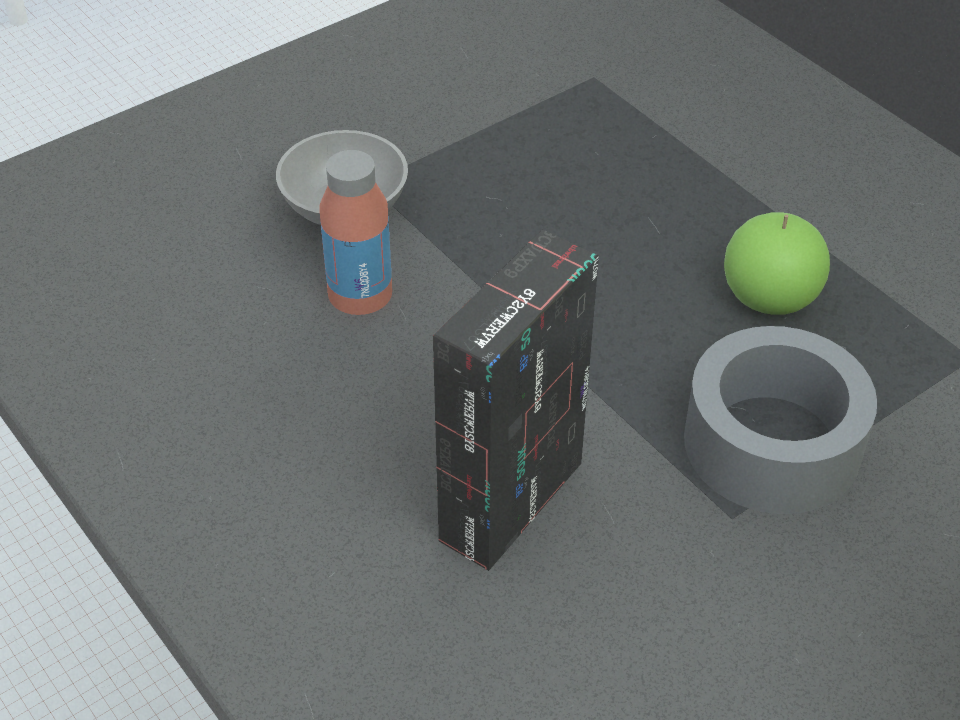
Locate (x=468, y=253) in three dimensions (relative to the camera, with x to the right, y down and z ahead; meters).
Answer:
(-0.008, -0.074, 1.024)

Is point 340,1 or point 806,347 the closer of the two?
point 806,347

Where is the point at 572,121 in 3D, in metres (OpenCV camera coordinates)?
(0.070, -0.181, 1.125)

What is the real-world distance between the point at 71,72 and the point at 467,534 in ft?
5.15

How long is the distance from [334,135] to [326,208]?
14.9 cm

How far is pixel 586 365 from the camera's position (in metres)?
0.83

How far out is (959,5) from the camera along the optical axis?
1.26 metres

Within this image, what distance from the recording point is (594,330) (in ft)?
3.19

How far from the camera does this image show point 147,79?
2175mm

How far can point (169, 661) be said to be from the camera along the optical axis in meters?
1.50

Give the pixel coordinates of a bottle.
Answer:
(355, 235)

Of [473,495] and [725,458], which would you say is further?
[725,458]

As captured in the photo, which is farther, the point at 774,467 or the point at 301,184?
the point at 301,184

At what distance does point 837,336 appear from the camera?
971 millimetres

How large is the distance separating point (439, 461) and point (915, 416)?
12.56 inches

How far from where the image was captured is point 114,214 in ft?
3.45

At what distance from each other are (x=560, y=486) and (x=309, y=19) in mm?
1553

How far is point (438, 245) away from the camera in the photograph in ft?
3.38
